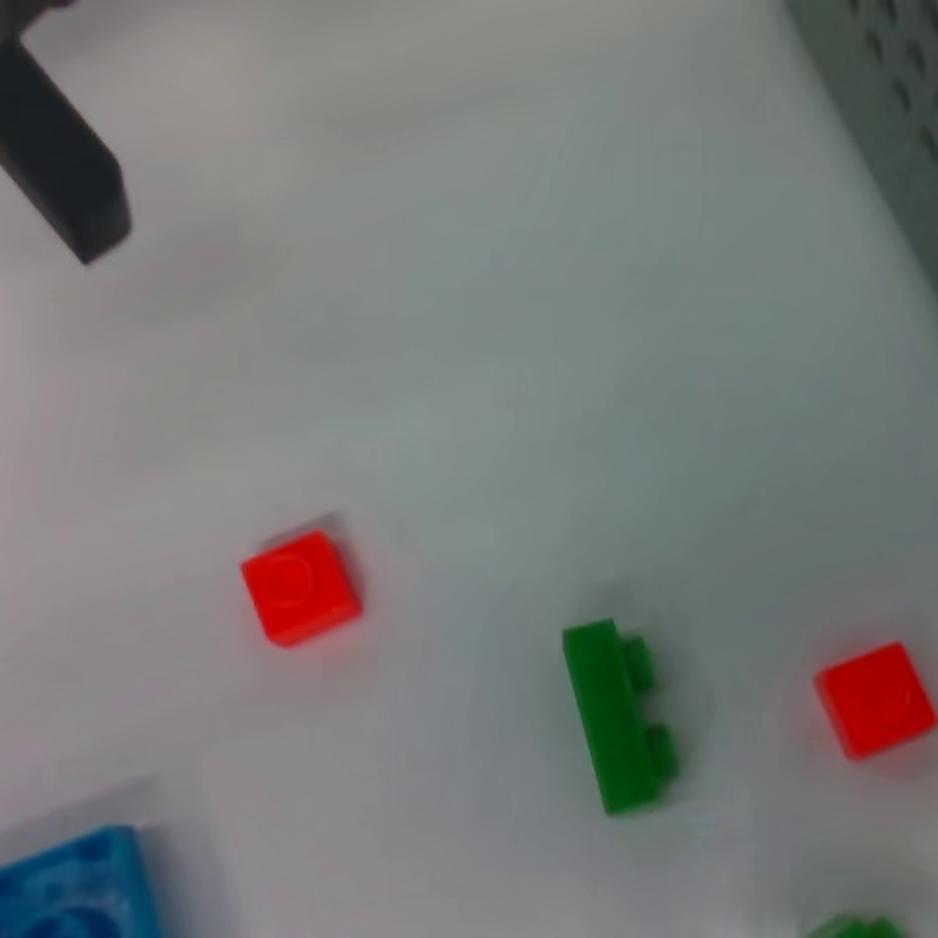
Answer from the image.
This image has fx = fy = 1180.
Find the true width of the red block located at 298,585.

about 0.6 inches

